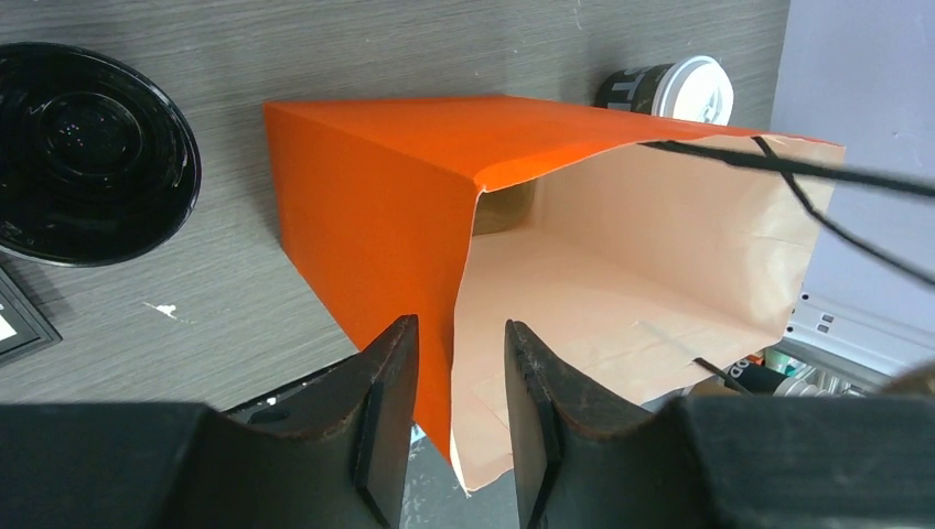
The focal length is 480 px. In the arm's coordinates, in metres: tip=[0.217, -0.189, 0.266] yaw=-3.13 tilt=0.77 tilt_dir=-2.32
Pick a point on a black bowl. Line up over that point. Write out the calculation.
Black bowl: at (98, 149)
Where the gripper would land: (390, 276)
Offset right in the picture ≈ -0.095 m
Offset up in the picture ≈ 0.041 m
Picture right, in the arm's axes = (cos(yaw), sin(yaw)) = (cos(-3.13), sin(-3.13)) = (-1.000, -0.012)
Picture up, in the arm's axes = (-sin(yaw), cos(yaw)) = (0.012, -1.000)
Move = offset right × picture right + offset up × picture up = -0.095 × (-1.000, -0.012) + 0.041 × (0.012, -1.000) = (0.095, -0.040) m
Goal = tip + move = (0.217, -0.189) + (0.095, -0.040) = (0.312, -0.229) m
Length of the move = √(0.095² + (-0.040)²) = 0.103 m
Already lined up (within 0.02 m)? 0.103 ≥ 0.02, so no
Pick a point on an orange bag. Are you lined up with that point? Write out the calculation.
Orange bag: at (647, 269)
Where the gripper would land: (390, 276)
Offset right in the picture ≈ 0.218 m
Offset up in the picture ≈ -0.052 m
Picture right, in the arm's axes = (cos(yaw), sin(yaw)) = (cos(-3.13), sin(-3.13)) = (-1.000, -0.012)
Picture up, in the arm's axes = (-sin(yaw), cos(yaw)) = (0.012, -1.000)
Move = offset right × picture right + offset up × picture up = 0.218 × (-1.000, -0.012) + (-0.052) × (0.012, -1.000) = (-0.219, 0.049) m
Goal = tip + move = (0.217, -0.189) + (-0.219, 0.049) = (-0.002, -0.140) m
Length of the move = √((-0.219)² + 0.049²) = 0.224 m
Lined up (within 0.02 m)? 0.224 ≥ 0.02, so no
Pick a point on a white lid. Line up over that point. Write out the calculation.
White lid: at (692, 98)
Where the gripper would land: (390, 276)
Offset right in the picture ≈ 0.335 m
Offset up in the picture ≈ 0.066 m
Picture right, in the arm's axes = (cos(yaw), sin(yaw)) = (cos(-3.13), sin(-3.13)) = (-1.000, -0.012)
Picture up, in the arm's axes = (-sin(yaw), cos(yaw)) = (0.012, -1.000)
Move = offset right × picture right + offset up × picture up = 0.335 × (-1.000, -0.012) + 0.066 × (0.012, -1.000) = (-0.334, -0.070) m
Goal = tip + move = (0.217, -0.189) + (-0.334, -0.070) = (-0.117, -0.259) m
Length of the move = √((-0.334)² + (-0.070)²) = 0.341 m
Already lined up (within 0.02 m)? 0.341 ≥ 0.02, so no
